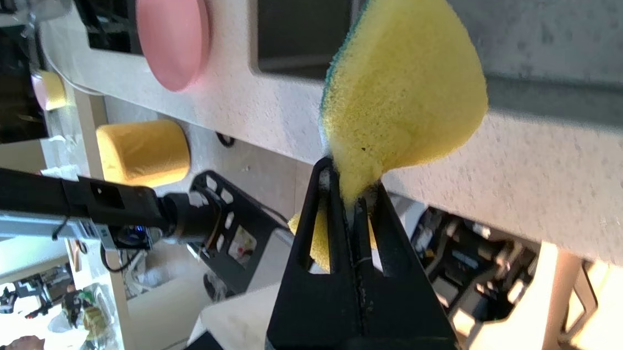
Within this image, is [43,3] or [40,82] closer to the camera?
[43,3]

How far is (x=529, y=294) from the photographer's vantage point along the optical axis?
89.8cm

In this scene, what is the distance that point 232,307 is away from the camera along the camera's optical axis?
0.326m

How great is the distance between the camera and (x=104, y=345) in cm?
153.9

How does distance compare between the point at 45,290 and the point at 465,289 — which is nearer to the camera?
the point at 465,289

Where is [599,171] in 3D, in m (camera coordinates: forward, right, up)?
(0.257, 0.210, 0.002)

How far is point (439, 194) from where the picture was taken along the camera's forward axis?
0.346 meters

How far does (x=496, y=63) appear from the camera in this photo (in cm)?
47.0

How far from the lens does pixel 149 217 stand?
1.702 ft

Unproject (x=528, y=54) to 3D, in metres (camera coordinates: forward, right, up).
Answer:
(0.445, 0.272, 0.151)

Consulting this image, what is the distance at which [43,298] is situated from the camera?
3871mm

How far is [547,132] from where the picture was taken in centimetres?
27.4

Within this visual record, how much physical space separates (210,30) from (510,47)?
1.360 feet

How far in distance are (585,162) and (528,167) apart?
38 millimetres

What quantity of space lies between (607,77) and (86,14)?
3.228ft

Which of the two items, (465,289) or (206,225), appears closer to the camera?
(206,225)

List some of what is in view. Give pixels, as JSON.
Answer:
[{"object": "sponge", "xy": [396, 89]}]

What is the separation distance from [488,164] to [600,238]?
96 mm
